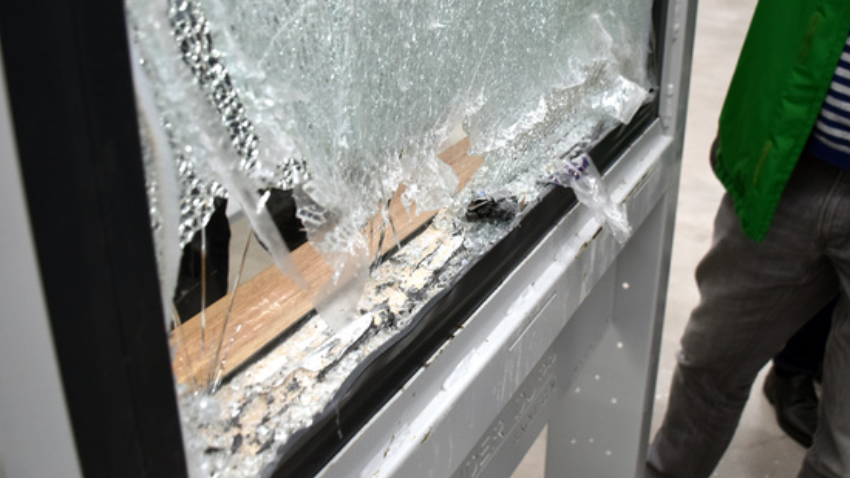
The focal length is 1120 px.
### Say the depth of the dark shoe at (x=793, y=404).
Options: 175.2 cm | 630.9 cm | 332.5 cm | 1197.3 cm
175.2 cm

